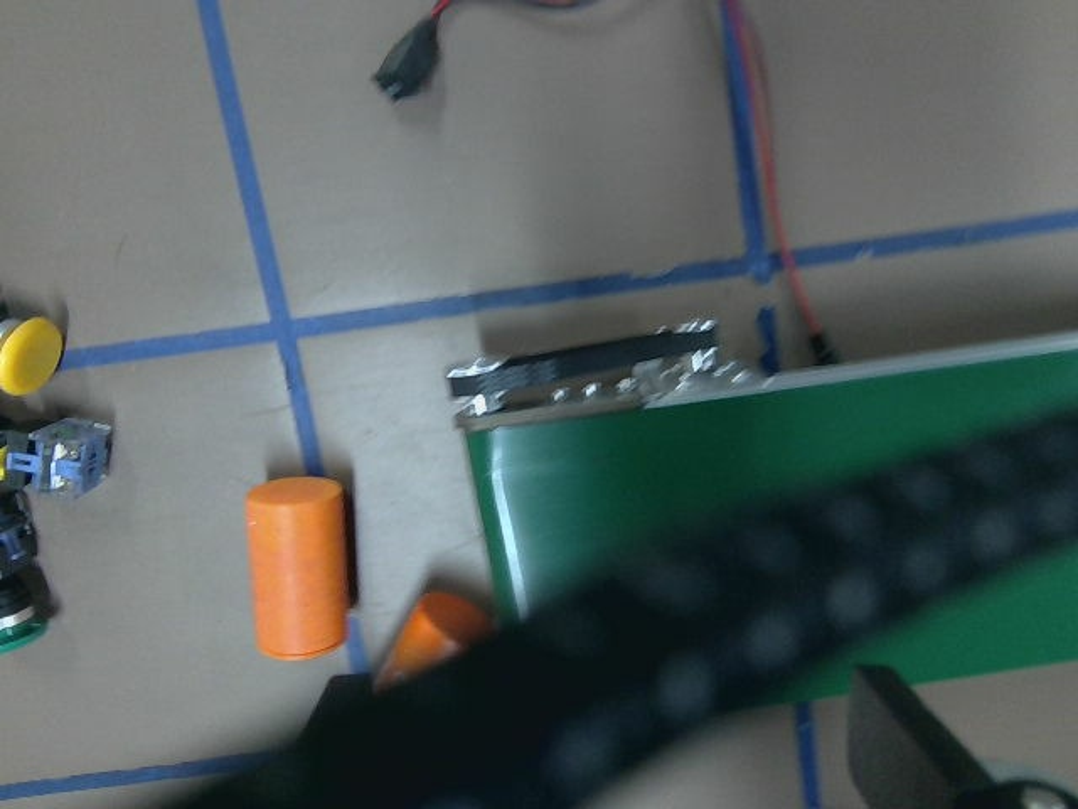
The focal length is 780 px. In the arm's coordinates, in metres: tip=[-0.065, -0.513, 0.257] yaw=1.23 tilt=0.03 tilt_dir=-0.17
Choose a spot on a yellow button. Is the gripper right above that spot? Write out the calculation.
Yellow button: pixel (31, 349)
Where the gripper would land: (604, 687)
Error right in the image ~ -0.257 m
Error up in the image ~ 0.060 m
Image right, in the arm's axes = (cos(yaw), sin(yaw)) = (cos(1.23), sin(1.23)) = (0.334, 0.942)
Image up, in the arm's axes = (-sin(yaw), cos(yaw)) = (-0.942, 0.334)
Move = error right * image right + error up * image up = -0.257 * (0.334, 0.942) + 0.060 * (-0.942, 0.334) = (-0.142, -0.222) m
Goal = tip + move = (-0.065, -0.513) + (-0.142, -0.222) = (-0.207, -0.735) m
Length of the move = sqrt((-0.142)**2 + (-0.222)**2) = 0.264 m
Lined up (within 0.02 m)? 0.264 >= 0.02, so no
